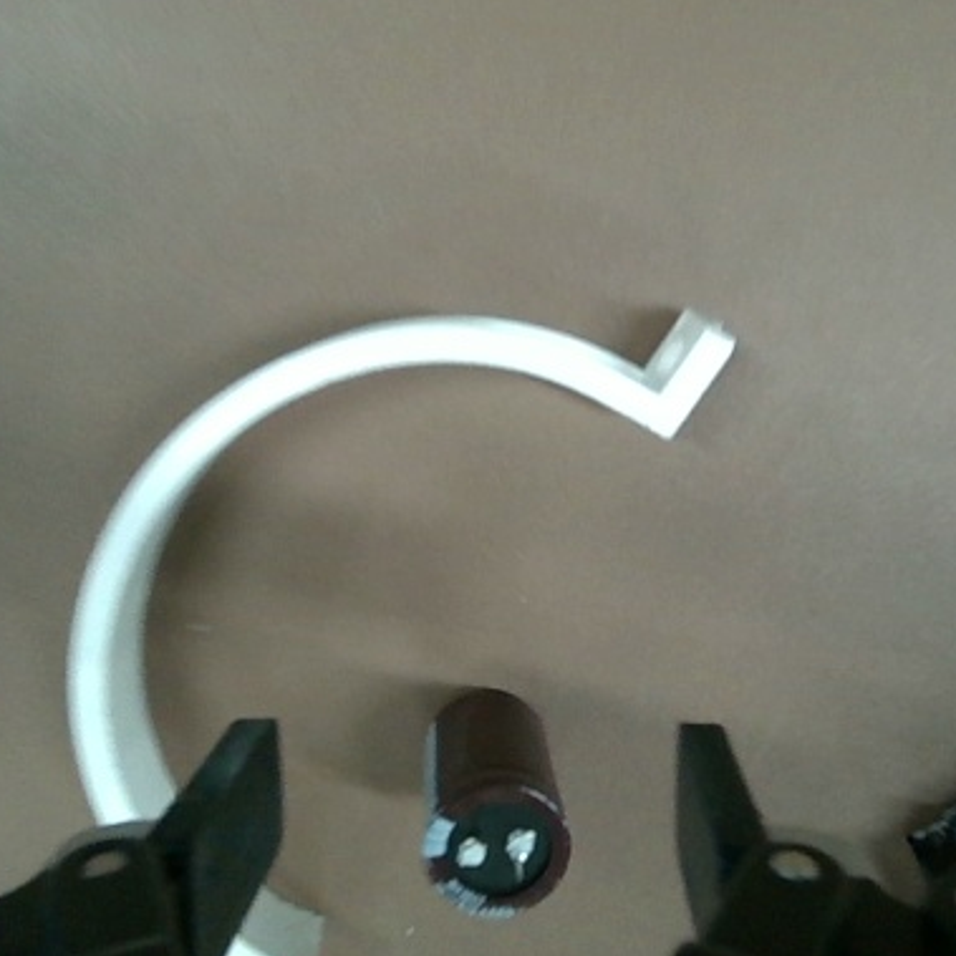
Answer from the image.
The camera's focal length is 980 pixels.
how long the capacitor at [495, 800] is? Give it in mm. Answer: 51 mm.
